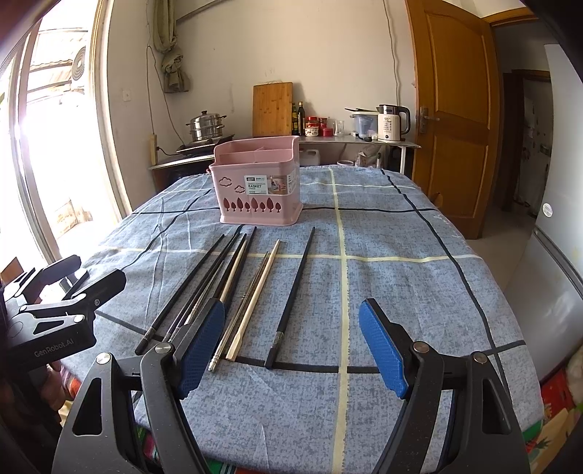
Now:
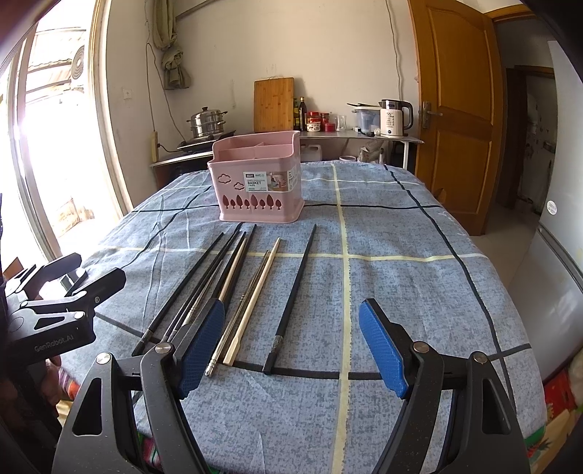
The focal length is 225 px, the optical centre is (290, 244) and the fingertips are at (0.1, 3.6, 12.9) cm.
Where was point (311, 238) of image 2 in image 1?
[310, 240]
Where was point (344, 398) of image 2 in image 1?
[343, 391]
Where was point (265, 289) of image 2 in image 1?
[265, 289]
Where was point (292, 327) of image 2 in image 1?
[292, 324]
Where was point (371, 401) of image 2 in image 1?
[370, 393]
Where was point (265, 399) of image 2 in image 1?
[267, 393]
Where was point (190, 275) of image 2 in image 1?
[191, 276]
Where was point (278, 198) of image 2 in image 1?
[278, 201]
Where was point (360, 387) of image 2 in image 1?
[358, 380]
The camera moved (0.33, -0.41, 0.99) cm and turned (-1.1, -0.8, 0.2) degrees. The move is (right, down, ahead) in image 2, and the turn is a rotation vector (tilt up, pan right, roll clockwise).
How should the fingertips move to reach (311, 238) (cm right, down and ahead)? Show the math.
In image 1: (310, 240)
Lens distortion: small
Corrected for the turn = (310, 240) rotated by (1.1, 0.8, -0.2) degrees = (313, 236)
Disparity in x = 313 − 311 = 2 px, too small to triangulate
Depth by eye ≈ 31.6 cm
Right of the camera ≈ 3.1 cm
Down from the camera ≈ -0.8 cm
Offset = (right, down, depth) − fingertips = (3.1, -0.8, 31.6) − (0.1, 3.6, 12.9) = (3.0, -4.4, 18.7) cm
Between the fingers? no
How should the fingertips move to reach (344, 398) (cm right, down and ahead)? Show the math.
In image 1: (343, 391)
Lens distortion: too large to triangulate
Depth by eye ≈ 13.7 cm
Right of the camera ≈ 4.1 cm
Down from the camera ≈ 11.6 cm
Offset = (right, down, depth) − fingertips = (4.1, 11.6, 13.7) − (0.1, 3.6, 12.9) = (4.0, 8.0, 0.8) cm
Between the fingers? no
